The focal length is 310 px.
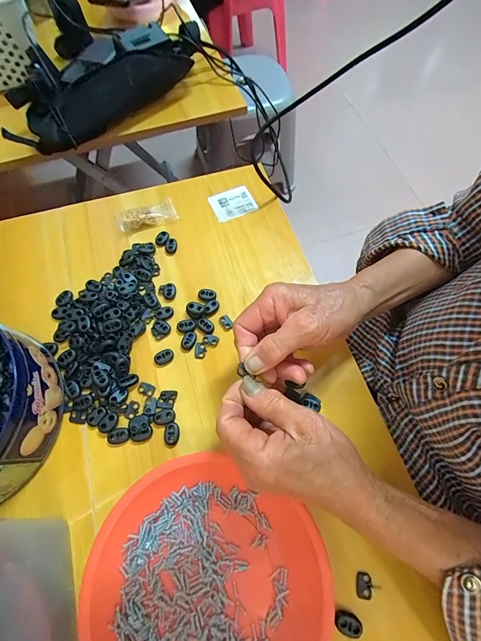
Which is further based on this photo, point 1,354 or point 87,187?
point 87,187

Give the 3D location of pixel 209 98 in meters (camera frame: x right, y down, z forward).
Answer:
(-0.057, -0.408, 0.577)

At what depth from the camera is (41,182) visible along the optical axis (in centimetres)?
112.1

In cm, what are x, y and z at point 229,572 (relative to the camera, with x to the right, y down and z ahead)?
(-1.0, 21.7, 27.1)

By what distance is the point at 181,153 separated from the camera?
109.9 cm

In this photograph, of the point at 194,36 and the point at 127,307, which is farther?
the point at 194,36

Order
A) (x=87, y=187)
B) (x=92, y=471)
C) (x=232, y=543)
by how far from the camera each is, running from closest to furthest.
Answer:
(x=232, y=543), (x=92, y=471), (x=87, y=187)

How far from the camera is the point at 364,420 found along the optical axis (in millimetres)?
339

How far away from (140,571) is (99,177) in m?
0.762

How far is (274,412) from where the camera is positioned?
240 millimetres

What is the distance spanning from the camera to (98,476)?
12.28 inches

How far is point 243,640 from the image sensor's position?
0.835 feet

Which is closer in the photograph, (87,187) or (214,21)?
(214,21)

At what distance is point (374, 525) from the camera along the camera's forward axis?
0.213 metres

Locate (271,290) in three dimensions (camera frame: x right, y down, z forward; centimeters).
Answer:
(2.6, -2.6, 27.2)

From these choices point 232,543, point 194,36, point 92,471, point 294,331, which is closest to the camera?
point 294,331

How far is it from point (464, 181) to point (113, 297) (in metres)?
1.442

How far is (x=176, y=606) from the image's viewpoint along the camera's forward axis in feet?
0.858

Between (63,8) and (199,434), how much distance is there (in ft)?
2.258

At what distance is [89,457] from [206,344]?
0.164 metres

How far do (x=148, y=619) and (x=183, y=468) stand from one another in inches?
4.58

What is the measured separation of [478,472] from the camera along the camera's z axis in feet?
0.826

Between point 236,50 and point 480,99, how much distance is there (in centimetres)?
101.0
